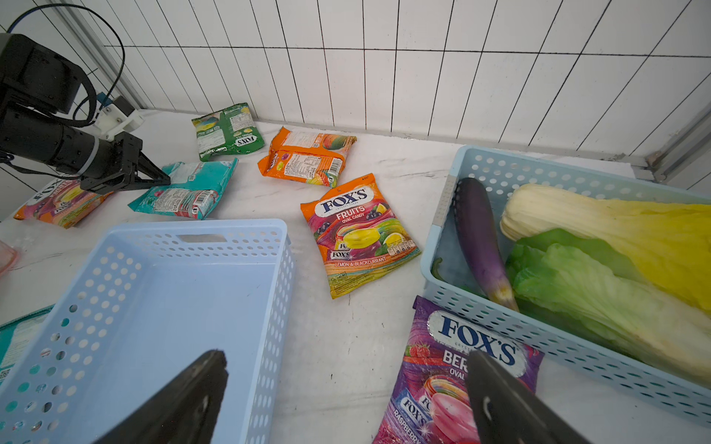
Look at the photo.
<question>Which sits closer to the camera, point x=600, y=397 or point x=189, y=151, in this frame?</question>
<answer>Closer: point x=600, y=397</answer>
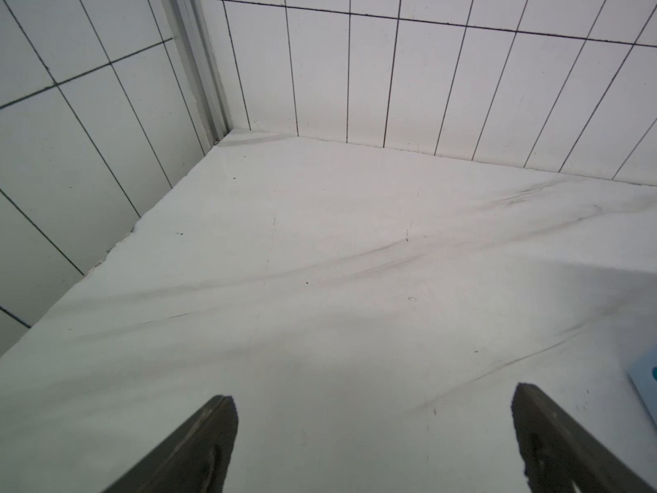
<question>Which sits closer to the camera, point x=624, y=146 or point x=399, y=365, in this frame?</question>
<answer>Closer: point x=399, y=365</answer>
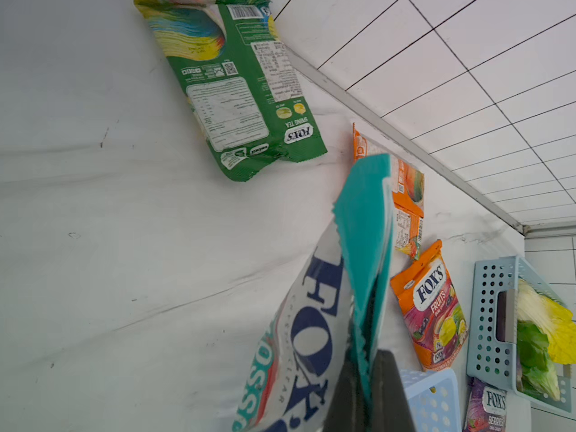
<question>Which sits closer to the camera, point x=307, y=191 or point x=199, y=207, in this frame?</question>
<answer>Closer: point x=199, y=207</answer>
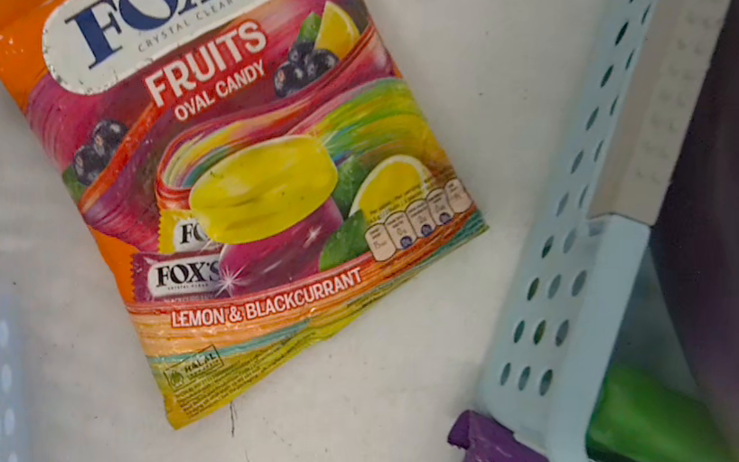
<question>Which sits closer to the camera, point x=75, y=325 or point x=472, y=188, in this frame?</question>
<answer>Closer: point x=75, y=325</answer>
